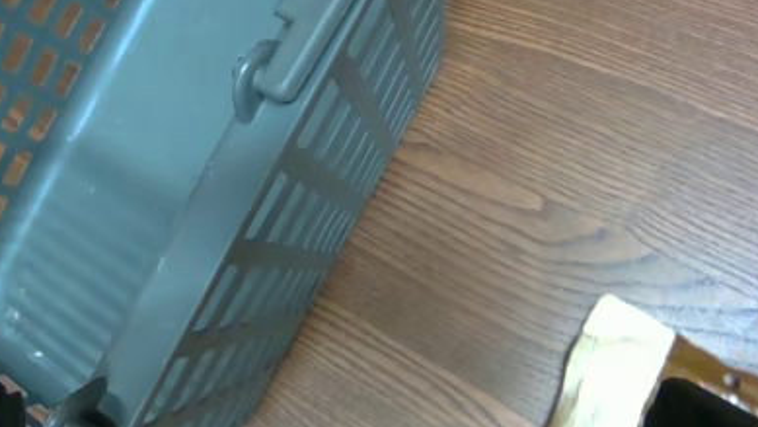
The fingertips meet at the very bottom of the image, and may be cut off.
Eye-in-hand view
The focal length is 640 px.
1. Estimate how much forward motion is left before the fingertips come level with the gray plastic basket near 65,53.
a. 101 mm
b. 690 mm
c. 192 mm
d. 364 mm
d
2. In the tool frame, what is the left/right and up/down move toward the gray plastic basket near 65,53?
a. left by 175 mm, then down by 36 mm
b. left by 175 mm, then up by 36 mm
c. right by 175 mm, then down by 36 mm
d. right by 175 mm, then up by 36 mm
a
